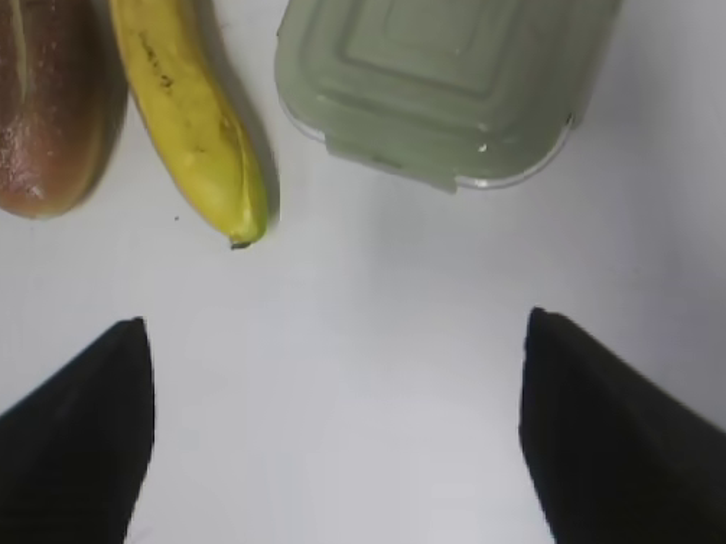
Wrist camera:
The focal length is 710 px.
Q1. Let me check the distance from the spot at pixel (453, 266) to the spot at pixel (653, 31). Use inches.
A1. 4.5 in or so.

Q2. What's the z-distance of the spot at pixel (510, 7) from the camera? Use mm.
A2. The spot at pixel (510, 7) sits about 216 mm away.

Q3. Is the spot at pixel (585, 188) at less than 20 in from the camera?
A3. yes

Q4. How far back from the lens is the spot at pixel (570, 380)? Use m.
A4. That's 0.100 m.

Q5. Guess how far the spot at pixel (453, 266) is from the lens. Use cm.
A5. About 27.4 cm.

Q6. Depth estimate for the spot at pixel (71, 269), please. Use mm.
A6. Depth: 308 mm.

